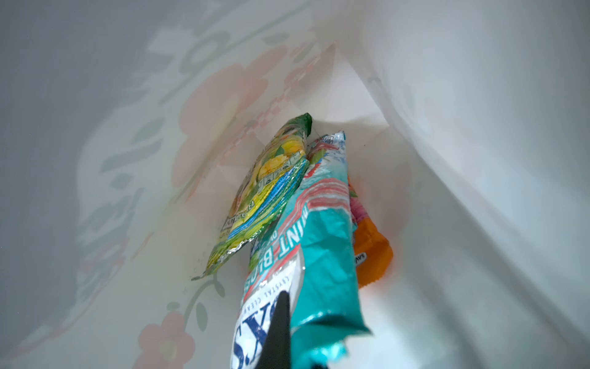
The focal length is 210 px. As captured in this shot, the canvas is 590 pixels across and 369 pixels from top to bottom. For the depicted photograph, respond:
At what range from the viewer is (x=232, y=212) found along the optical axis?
0.208 m

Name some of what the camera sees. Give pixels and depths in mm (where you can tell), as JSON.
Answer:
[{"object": "teal-red snack packet", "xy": [322, 243]}, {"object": "green-yellow packet", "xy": [268, 197], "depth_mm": 167}]

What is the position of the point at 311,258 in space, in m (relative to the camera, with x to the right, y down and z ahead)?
(0.009, 0.030, 0.088)

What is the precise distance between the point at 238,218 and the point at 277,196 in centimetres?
4.7

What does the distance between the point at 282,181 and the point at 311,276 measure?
9.0 centimetres

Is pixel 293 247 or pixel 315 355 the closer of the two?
pixel 315 355

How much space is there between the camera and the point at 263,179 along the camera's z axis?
0.593 feet

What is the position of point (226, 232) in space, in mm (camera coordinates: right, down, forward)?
(-59, 42, 190)

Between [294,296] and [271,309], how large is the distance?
0.020 metres

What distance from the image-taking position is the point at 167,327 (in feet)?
0.539

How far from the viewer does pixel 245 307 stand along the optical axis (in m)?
0.111

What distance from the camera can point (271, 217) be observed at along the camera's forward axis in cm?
15.6

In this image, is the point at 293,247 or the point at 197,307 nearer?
the point at 293,247

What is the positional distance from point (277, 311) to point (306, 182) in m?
0.075

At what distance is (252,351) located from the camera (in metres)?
0.094

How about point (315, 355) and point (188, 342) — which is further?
point (188, 342)

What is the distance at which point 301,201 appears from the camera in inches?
4.66

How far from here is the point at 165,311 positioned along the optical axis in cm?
16.8
